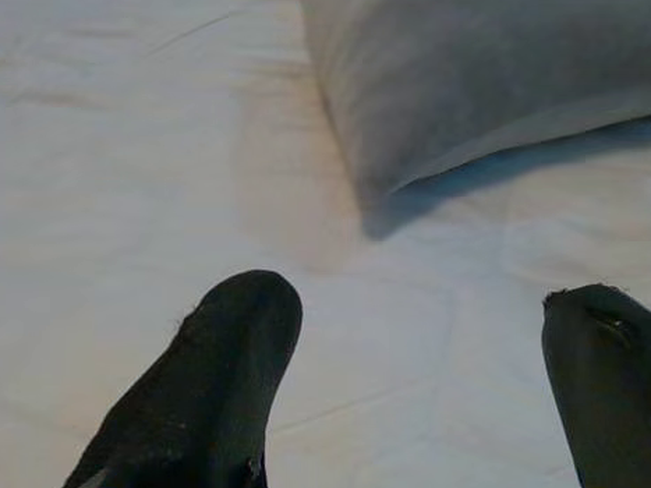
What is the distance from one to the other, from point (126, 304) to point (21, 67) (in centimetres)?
36.7

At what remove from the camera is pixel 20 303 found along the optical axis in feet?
1.163

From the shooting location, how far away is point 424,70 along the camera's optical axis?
0.966 ft

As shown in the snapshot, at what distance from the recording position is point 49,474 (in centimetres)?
27.2

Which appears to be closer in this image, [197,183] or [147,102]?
[197,183]

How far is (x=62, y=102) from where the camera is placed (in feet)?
1.710

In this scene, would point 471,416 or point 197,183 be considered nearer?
point 471,416

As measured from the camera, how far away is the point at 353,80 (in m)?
0.320

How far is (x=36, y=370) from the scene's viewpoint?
31.6 cm

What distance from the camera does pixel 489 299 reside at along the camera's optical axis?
0.982ft

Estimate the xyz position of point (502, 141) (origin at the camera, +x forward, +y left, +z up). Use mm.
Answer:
(324, -103, 59)

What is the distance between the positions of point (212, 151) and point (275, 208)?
0.290 ft

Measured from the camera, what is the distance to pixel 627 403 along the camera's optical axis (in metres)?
0.070

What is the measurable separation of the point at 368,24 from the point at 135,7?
0.424m

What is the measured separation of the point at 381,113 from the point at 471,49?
2.23 inches

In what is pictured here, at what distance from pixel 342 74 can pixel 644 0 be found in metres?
0.165

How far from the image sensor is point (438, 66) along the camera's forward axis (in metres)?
0.293

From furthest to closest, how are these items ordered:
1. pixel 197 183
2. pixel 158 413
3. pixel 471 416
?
1. pixel 197 183
2. pixel 471 416
3. pixel 158 413

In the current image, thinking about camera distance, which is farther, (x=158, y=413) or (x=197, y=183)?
(x=197, y=183)

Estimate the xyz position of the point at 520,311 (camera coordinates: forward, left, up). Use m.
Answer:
(0.291, -0.103, -0.036)

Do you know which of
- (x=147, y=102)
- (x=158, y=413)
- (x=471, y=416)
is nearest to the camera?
(x=158, y=413)

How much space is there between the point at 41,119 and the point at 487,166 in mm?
379

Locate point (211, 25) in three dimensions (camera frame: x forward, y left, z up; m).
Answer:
(0.577, 0.112, 0.215)
